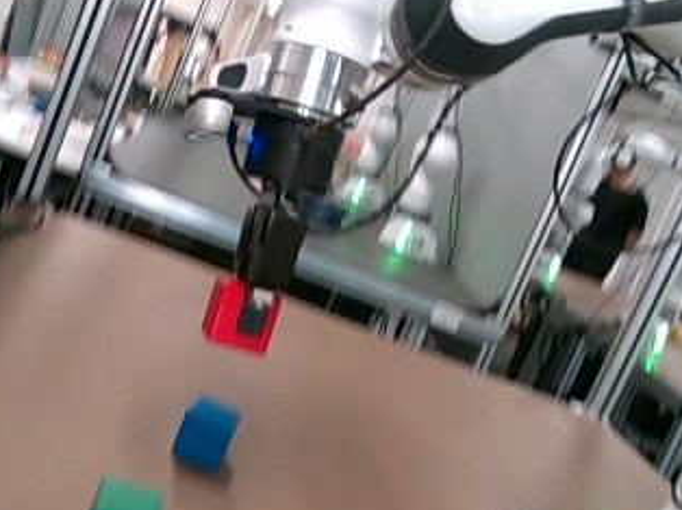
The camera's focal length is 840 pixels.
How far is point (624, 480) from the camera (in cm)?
135.6
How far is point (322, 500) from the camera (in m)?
0.88
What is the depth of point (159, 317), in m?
1.26
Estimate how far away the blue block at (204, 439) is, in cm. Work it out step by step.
Actual size ≈ 6.8 cm
Edges: (193, 466), (220, 402)
Size in pixels = √((220 - 193)² + (466 - 402)²) = 69 px
Depth = focal length × actual size / size in pixels = 840 × 6.8 / 69 = 82.8 cm
